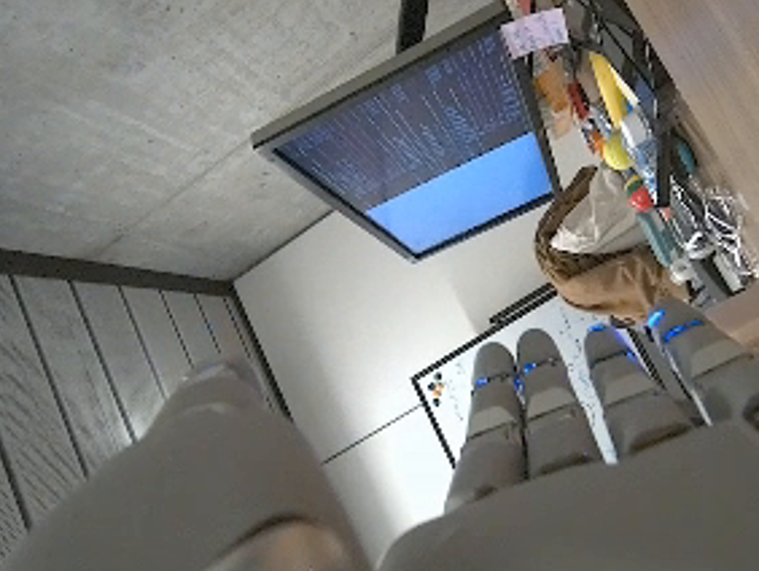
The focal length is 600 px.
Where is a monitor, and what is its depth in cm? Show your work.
Location: (418, 149)
Edge pixels: (328, 202), (534, 95)
Size in the image = sqrt((534 - 328)**2 + (202 - 95)**2) = 232 px
Actual size ~ 36.9 cm
Depth = focal length * actual size / size in the image = 600 * 36.9 / 232 = 95.4 cm
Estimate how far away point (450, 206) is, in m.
1.193
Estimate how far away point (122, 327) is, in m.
2.039
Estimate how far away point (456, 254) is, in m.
2.508
